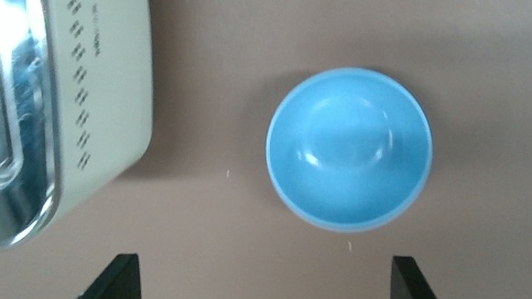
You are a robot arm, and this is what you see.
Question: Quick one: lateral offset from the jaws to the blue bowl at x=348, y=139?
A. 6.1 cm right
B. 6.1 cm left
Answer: A. 6.1 cm right

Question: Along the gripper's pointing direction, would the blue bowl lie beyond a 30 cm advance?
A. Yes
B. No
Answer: B. No

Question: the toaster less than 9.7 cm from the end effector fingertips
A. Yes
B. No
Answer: B. No

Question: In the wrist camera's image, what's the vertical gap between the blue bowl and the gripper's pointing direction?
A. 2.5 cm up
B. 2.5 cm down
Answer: A. 2.5 cm up

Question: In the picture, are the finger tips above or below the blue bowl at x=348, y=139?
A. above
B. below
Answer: B. below

